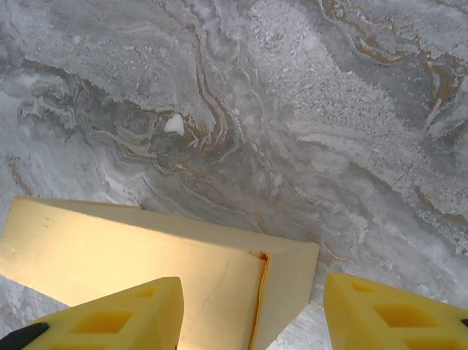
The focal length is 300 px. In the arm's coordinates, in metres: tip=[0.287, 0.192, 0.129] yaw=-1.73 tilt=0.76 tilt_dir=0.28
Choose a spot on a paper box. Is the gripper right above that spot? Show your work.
Paper box: at (80, 251)
Where the gripper would land: (271, 282)
Offset right in the picture ~ -0.089 m
Offset up in the picture ~ 0.012 m
Picture right, in the arm's axes = (cos(yaw), sin(yaw)) = (cos(-1.73), sin(-1.73)) = (-0.159, -0.987)
Picture up, in the arm's axes = (-sin(yaw), cos(yaw)) = (0.987, -0.159)
Move = offset right * picture right + offset up * picture up = -0.089 * (-0.159, -0.987) + 0.012 * (0.987, -0.159) = (0.026, 0.086) m
New position = tip + move = (0.287, 0.192) + (0.026, 0.086) = (0.313, 0.278) m
Distance to move = sqrt(0.026**2 + 0.086**2) = 0.090 m
Lined up (within 0.02 m)? 0.090 >= 0.02, so no
